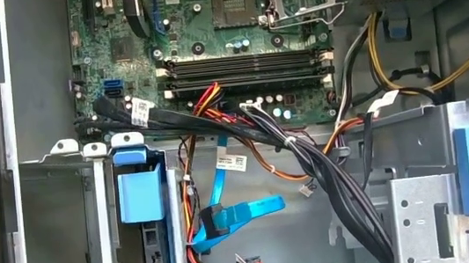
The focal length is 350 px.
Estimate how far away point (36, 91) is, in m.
0.247
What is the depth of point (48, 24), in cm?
28.5
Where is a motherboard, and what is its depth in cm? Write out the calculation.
Pixel: (170, 20)
Opposite edges: (70, 35), (330, 35)
Apparent size = 330 − 70 = 260 px
Physical size ≈ 24.5 cm
Distance = focal length × physical size ÷ apparent size = 350 × 24.5 ÷ 260 = 33.0 cm
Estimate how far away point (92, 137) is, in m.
0.320
